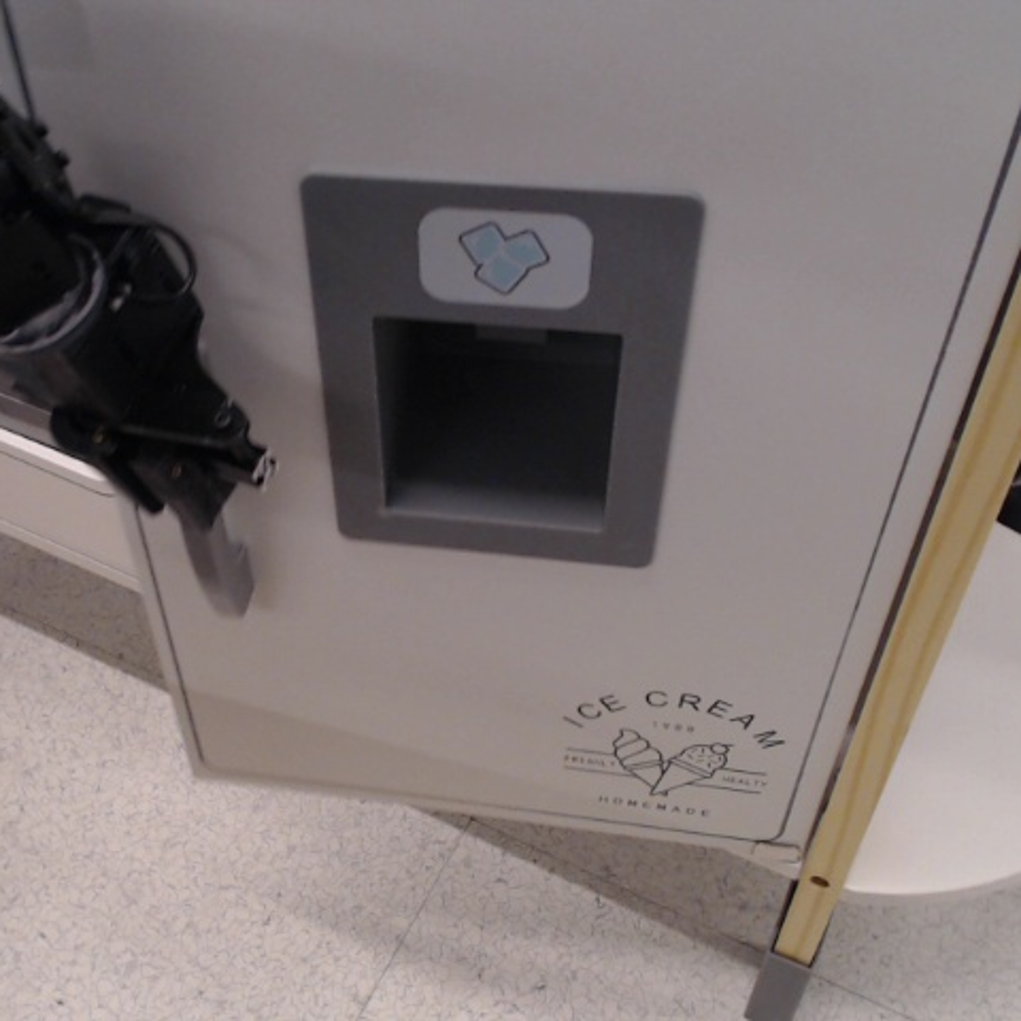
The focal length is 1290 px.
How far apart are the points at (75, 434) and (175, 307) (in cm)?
5.6
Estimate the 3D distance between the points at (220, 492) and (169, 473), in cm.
4.2
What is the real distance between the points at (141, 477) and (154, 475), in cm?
4.0
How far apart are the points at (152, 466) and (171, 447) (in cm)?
0.9
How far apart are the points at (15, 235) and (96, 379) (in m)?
0.054
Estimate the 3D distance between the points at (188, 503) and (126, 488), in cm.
3.6
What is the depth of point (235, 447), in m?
0.381
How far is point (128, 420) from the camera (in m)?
0.384
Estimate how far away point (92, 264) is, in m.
0.355
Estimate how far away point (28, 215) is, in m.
0.325
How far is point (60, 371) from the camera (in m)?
0.369
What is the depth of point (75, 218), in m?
0.340
